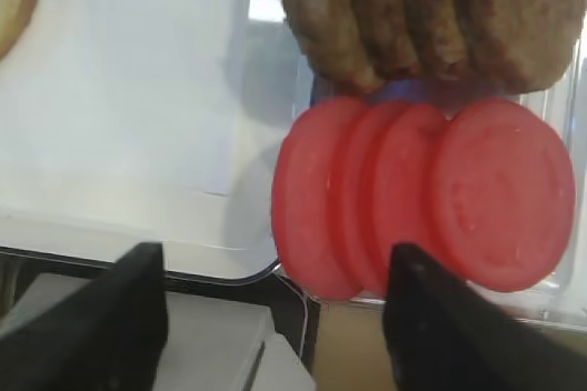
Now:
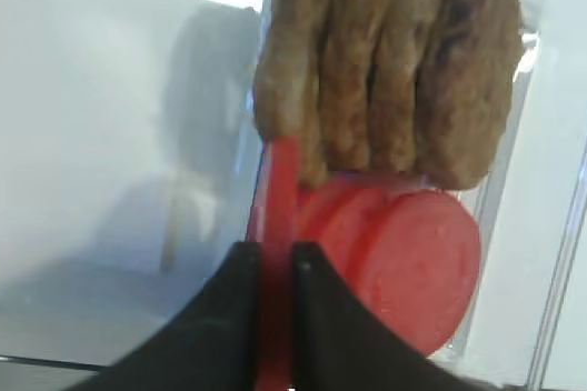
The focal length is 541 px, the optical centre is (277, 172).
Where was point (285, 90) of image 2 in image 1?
out of view
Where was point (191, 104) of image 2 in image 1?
[257, 47]
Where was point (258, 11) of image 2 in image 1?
out of view
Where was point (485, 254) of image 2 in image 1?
[581, 173]
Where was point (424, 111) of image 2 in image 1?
out of view
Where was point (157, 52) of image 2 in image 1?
[223, 3]
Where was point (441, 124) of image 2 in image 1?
[482, 6]
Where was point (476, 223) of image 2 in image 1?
[562, 135]
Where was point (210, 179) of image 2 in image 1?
[280, 114]
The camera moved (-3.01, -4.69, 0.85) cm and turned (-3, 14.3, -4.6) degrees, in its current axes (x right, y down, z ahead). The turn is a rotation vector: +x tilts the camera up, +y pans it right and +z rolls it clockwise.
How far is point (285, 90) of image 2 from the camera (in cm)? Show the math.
In image 1: out of view, so can't triangulate
Depth by eye ≈ 15.9 cm
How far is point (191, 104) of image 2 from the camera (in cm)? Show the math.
In image 1: (257, 47)
Lens distortion: small
Corrected for the turn = (257, 47) rotated by (3, -14.3, 4.6) degrees = (129, 4)
Shift in y = 4 - 104 = -100 px
Pixels from centre = 4 - 172 = -168 px
Depth = (focal length · move down - pixels from centre · move ahead) / shift = (541 · (-4.69) - (-168) · 0.85) / (-100) = (-2537.29 - (-142.8)) / (-100) = -2394.49 / (-100) = 23.9 cm
